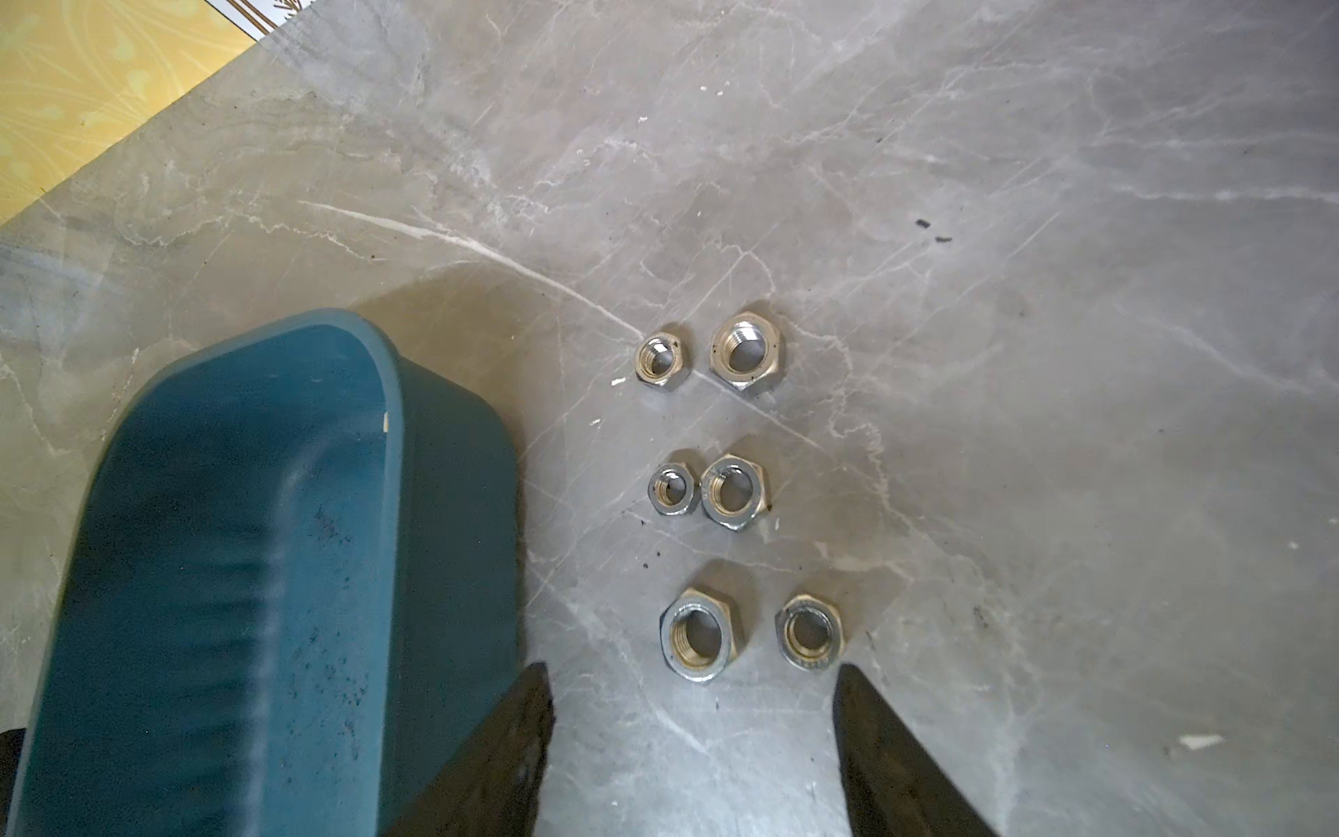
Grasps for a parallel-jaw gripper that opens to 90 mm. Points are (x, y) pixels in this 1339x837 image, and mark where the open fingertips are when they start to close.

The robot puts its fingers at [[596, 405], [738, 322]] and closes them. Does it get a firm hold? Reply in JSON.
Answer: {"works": false, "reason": "blocked"}

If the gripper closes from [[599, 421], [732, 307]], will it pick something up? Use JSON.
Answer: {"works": false, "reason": "blocked"}

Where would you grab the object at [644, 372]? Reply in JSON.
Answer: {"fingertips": [[655, 317], [676, 420]]}

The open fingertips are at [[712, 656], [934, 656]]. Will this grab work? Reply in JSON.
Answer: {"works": false, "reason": "blocked"}

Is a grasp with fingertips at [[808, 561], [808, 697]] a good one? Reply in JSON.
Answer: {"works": true}

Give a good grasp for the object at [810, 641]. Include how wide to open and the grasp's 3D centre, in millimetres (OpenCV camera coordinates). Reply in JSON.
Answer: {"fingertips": [[770, 559], [860, 707]], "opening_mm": 45, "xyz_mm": [39, 59, 143]}

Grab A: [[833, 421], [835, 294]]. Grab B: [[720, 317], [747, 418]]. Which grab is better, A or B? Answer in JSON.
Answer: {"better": "B", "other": "misses"}

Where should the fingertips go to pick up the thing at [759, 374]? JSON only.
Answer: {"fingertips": [[690, 368], [814, 353]]}

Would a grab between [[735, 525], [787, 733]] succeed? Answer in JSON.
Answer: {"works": false, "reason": "slips"}

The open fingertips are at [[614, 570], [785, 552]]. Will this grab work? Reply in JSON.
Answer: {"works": false, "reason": "slips"}

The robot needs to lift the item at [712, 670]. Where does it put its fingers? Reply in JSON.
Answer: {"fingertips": [[673, 561], [739, 712]]}

